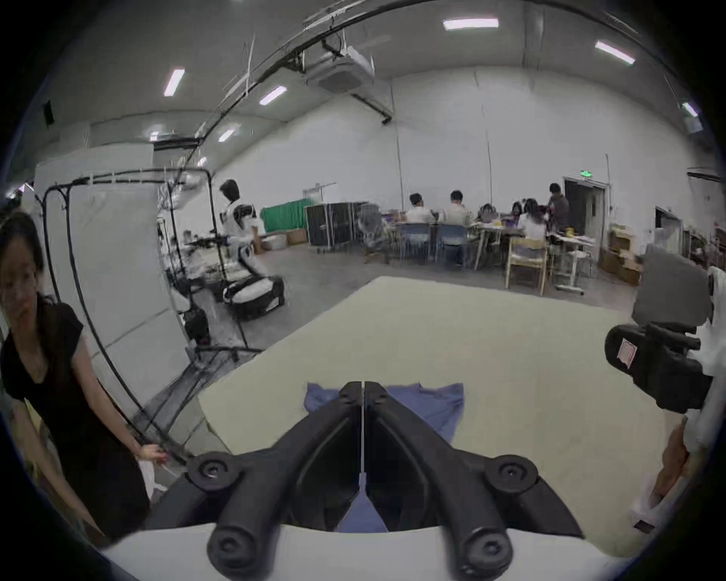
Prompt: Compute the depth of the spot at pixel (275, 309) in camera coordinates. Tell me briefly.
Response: Depth: 2.40 m.

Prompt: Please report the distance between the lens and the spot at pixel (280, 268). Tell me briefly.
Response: Around 4.41 m.

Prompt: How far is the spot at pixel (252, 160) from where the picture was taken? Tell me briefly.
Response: The spot at pixel (252, 160) sits about 8.12 m away.

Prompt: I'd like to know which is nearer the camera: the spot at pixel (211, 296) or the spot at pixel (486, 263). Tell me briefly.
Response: The spot at pixel (211, 296) sits closer.

